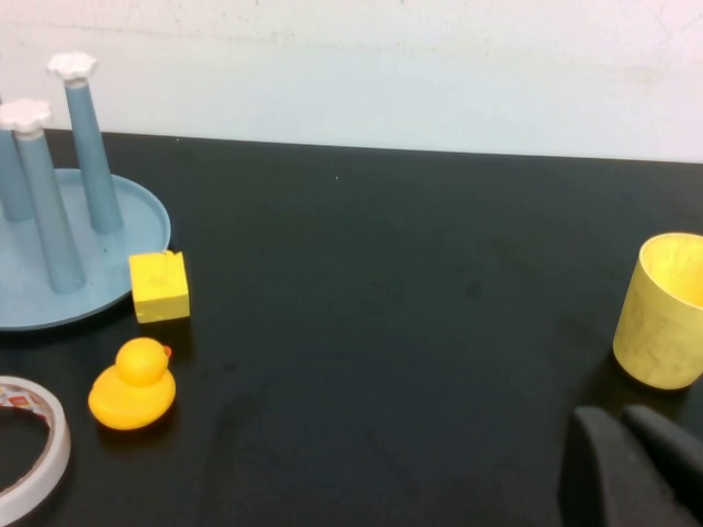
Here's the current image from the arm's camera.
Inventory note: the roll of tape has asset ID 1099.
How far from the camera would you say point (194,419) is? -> 329 millimetres.
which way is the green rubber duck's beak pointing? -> duck's yellow, beak points right
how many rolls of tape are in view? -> There's one roll of tape, at the left edge.
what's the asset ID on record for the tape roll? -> The tape roll's asset ID is 1099.
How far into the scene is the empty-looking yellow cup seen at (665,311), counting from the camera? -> 344 millimetres.
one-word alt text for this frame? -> Tabletop
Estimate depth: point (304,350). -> 368 millimetres.
